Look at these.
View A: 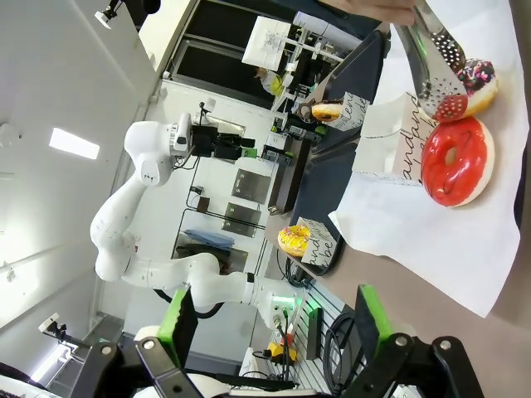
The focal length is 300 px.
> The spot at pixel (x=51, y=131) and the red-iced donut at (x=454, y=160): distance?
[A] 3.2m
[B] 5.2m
[A]
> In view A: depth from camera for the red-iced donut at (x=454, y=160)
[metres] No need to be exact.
0.2m
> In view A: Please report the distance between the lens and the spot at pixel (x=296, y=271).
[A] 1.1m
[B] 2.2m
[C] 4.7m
[A]
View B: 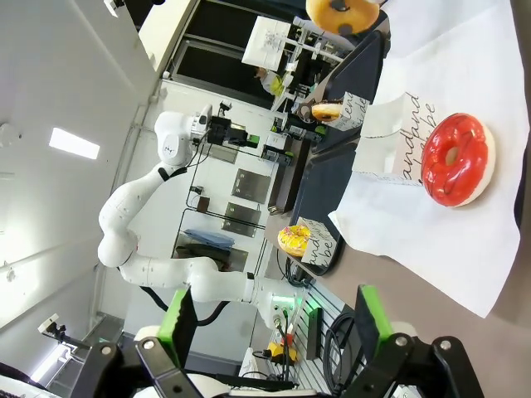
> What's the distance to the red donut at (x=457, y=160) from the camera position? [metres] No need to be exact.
0.2m
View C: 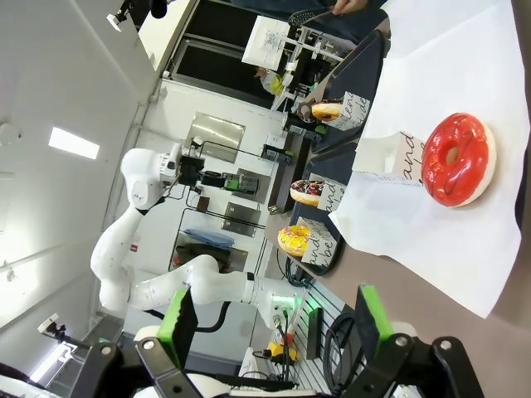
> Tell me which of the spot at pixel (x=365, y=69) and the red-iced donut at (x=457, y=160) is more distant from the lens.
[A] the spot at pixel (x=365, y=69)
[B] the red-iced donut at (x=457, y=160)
[A]
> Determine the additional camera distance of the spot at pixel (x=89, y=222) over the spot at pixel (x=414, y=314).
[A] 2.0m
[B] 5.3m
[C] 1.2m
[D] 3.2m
[D]
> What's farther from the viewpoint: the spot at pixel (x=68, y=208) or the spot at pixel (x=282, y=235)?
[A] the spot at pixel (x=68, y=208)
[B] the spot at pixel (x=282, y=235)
[A]
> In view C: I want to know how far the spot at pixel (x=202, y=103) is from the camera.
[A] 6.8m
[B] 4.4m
[B]
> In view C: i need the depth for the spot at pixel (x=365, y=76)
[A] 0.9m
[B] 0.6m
[B]
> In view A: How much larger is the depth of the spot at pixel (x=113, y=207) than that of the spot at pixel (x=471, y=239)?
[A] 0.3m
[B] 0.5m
[B]
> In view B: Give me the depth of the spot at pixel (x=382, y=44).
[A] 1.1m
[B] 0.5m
[B]
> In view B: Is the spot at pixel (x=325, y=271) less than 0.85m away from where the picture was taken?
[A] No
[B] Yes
[B]
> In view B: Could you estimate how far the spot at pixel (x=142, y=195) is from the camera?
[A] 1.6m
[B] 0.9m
[B]
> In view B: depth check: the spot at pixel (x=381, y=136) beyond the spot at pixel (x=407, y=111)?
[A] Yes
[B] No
[A]
